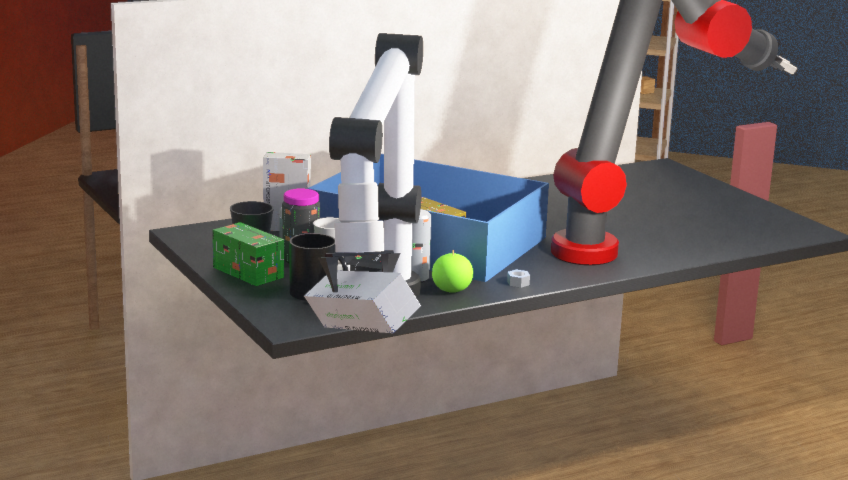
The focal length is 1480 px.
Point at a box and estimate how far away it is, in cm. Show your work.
Pixel: (248, 253)
Edges: (213, 240), (283, 268)
Apparent span = sqrt((283 - 213)^2 + (268 - 240)^2) = 75 px
True span ≈ 14.8 cm
Distance = focal length * true span / apparent span = 1480 * 14.8 / 75 = 292.1 cm
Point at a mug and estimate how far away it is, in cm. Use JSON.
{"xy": [308, 261], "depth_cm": 269.2}
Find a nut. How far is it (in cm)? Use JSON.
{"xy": [518, 278], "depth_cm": 281.0}
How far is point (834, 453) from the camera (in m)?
3.63
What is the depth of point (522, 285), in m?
2.81
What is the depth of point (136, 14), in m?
3.06
